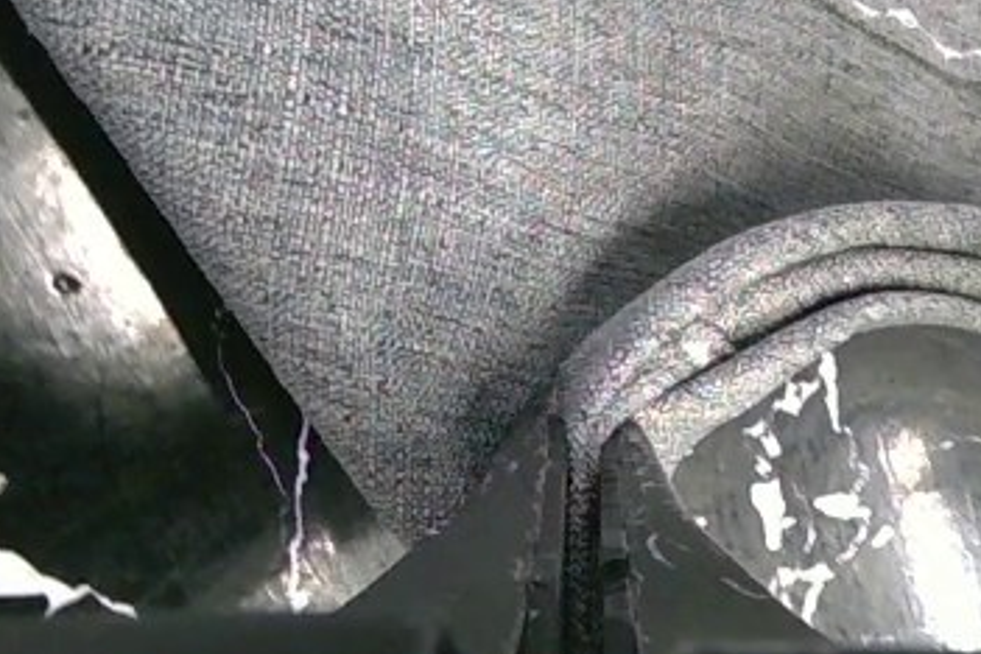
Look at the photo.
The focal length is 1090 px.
Would the tool's pointing direction hit within 5 cm of the large dark charcoal-grey cloth napkin seen at (649,6)?

Yep

Forward distance along the tool axis, fingertips to the large dark charcoal-grey cloth napkin seen at (649,6)? Round it.

7 cm

